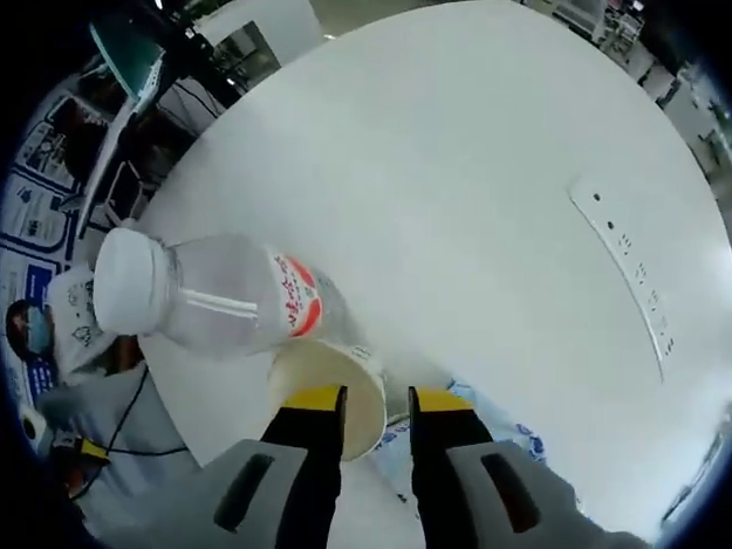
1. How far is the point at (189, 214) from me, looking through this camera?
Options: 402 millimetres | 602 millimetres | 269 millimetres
269 millimetres
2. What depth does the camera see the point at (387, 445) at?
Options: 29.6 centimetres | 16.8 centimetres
16.8 centimetres
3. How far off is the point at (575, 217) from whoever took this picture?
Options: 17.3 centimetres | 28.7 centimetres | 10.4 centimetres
17.3 centimetres
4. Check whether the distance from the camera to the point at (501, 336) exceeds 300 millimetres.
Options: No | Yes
No
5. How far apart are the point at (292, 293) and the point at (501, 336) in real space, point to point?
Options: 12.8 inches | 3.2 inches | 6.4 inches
6.4 inches
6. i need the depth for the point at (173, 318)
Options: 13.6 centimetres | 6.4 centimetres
6.4 centimetres
